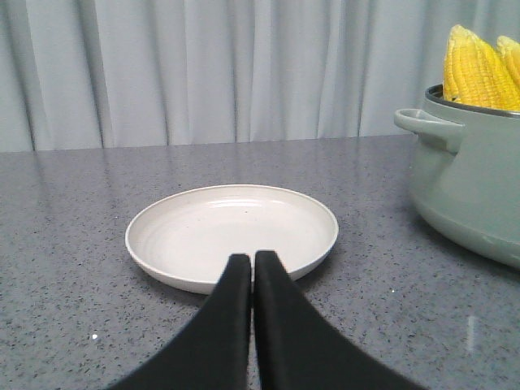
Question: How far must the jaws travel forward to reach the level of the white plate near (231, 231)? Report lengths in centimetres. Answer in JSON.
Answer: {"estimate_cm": 26.8}

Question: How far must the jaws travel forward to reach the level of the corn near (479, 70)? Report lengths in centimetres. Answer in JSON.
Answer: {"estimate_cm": 29.7}

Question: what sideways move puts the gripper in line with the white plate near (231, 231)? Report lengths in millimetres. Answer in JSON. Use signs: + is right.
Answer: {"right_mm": -16}

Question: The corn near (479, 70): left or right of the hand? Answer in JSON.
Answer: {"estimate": "right"}

